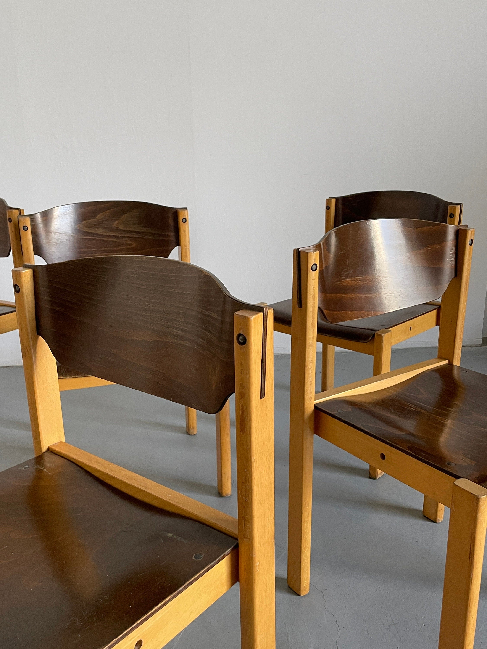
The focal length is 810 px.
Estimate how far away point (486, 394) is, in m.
1.833
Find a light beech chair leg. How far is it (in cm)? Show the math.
Pixel: (300, 422)
Endpoints: (298, 593), (306, 253)
Size in the image = √((306 - 298)² + (593 - 253)²) = 340 px
Real size ≈ 75.6 cm
Distance = focal length × real size / size in the image = 810 × 75.6 / 340 = 180.1 cm
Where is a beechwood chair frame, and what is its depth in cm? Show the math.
Pixel: (381, 336)
Endpoints: (369, 476), (449, 206)
Size in the image = √((449 - 369)² + (476 - 206)²) = 282 px
Real size ≈ 79.9 cm
Distance = focal length × real size / size in the image = 810 × 79.9 / 282 = 229.5 cm
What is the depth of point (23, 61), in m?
2.932
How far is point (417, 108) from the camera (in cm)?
315.0
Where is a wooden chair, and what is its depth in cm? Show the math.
Pixel: (113, 239)
Endpoints: (74, 203), (230, 494)
Size in the image = √((230 - 74)² + (494 - 203)²) = 330 px
Real size ≈ 97.2 cm
Distance = focal length × real size / size in the image = 810 × 97.2 / 330 = 238.6 cm
